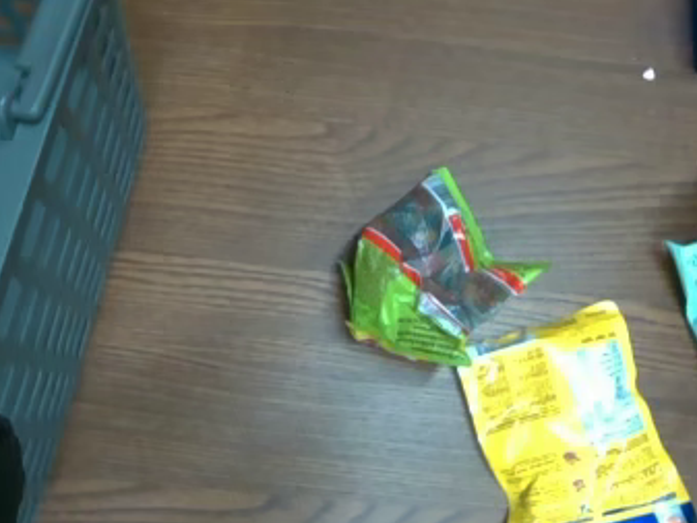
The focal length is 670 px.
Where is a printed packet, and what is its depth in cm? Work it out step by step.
Position in the image: (584, 472)
Opposite edges: (494, 475), (651, 420)
Size in the image = √((651 − 494)² + (475 − 420)²) = 166 px
Actual size ≈ 12.4 cm
Depth = focal length × actual size / size in the image = 670 × 12.4 / 166 = 50.0 cm
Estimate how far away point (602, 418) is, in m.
0.487
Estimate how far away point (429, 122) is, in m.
0.561
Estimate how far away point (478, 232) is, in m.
0.528
